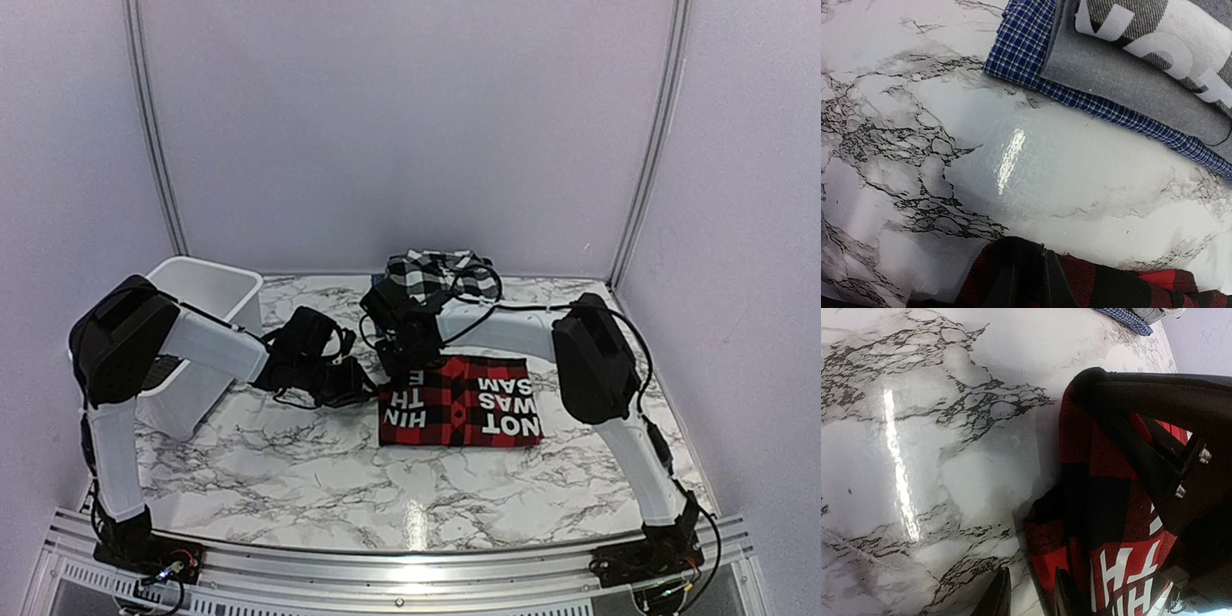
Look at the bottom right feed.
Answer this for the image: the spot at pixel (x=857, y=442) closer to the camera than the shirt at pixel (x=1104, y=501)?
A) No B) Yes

B) Yes

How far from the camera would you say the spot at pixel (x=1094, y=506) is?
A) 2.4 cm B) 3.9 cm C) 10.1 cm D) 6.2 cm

C) 10.1 cm

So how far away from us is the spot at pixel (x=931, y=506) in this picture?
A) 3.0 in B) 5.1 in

A) 3.0 in

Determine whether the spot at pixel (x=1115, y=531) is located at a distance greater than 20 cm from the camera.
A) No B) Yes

A) No

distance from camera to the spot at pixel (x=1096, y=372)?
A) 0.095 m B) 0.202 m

A) 0.095 m

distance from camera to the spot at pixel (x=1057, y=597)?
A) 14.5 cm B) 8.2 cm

B) 8.2 cm

